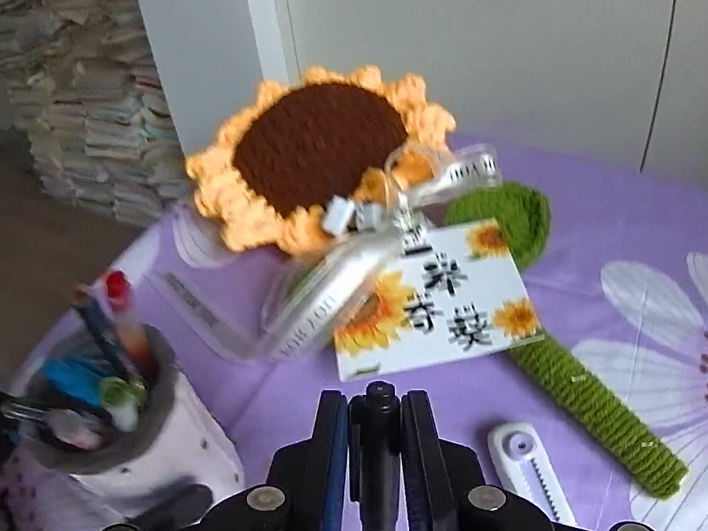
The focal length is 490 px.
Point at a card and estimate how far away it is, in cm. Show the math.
Position in the image: (452, 300)
Opposite edges: (358, 310), (521, 279)
Span in the image = √((521 − 358)² + (310 − 279)²) = 166 px
Actual span ≈ 9.3 cm
Depth = focal length × actual span ÷ span in the image = 490 × 9.3 ÷ 166 = 27.5 cm
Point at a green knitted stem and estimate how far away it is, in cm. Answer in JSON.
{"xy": [553, 368], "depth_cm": 23.3}
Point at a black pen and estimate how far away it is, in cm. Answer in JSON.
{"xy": [374, 414], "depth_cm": 11.5}
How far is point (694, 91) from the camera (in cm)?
46.7
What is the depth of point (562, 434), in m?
0.23
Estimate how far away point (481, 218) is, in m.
0.30
